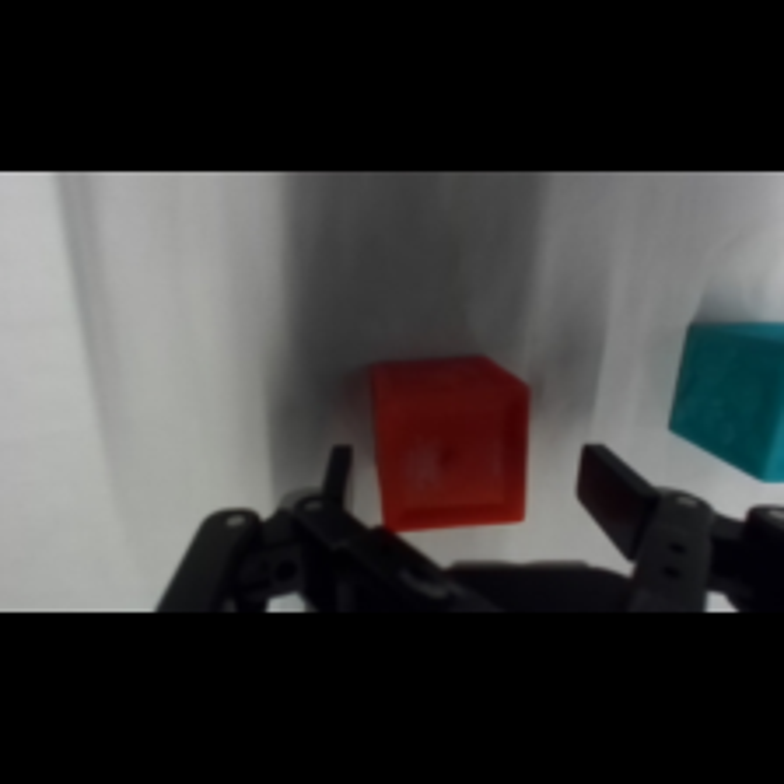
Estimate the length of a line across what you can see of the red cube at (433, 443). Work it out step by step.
True size: about 5.7 cm
Endpoints: (374, 448), (528, 436)
Apparent size = sqrt((528 - 374)^2 + (448 - 436)^2) = 154 px
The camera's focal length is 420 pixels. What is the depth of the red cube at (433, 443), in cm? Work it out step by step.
Depth = focal length * true size / apparent size = 420 * 5.7 / 154 = 15.5 cm
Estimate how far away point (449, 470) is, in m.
0.16
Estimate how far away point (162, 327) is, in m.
0.18
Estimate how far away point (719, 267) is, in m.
0.20
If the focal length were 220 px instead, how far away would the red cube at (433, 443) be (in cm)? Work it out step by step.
Depth = focal length * true size / apparent size = 220 * 5.7 / 154 = 8.1 cm
